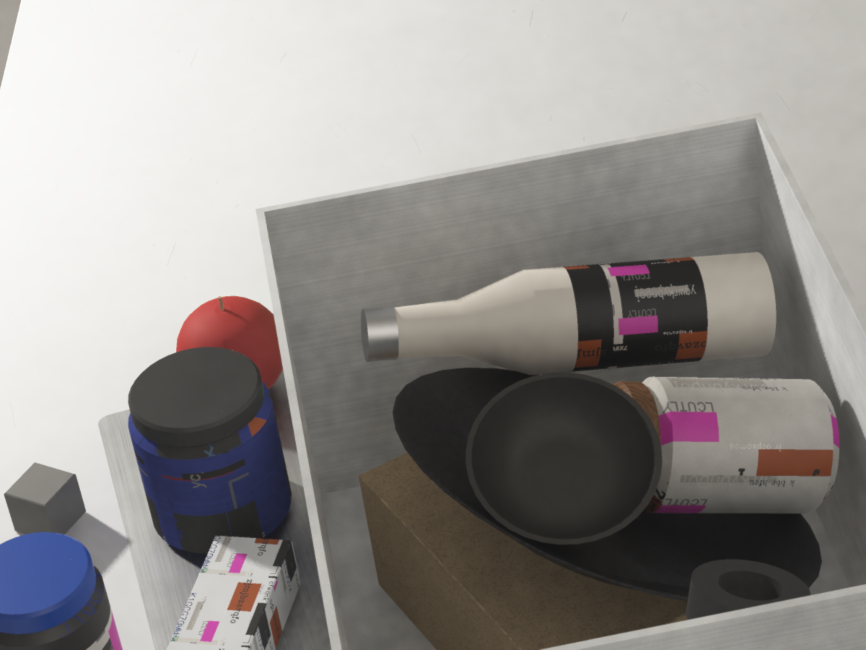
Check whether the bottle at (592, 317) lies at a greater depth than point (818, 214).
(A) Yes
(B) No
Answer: B
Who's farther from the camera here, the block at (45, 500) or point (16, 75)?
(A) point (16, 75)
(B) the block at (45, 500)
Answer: A
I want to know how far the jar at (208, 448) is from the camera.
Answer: 5 ft
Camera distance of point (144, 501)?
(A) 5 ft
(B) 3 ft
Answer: A
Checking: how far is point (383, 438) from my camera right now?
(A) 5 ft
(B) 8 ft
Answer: A
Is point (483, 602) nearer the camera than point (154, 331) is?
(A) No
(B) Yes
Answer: B
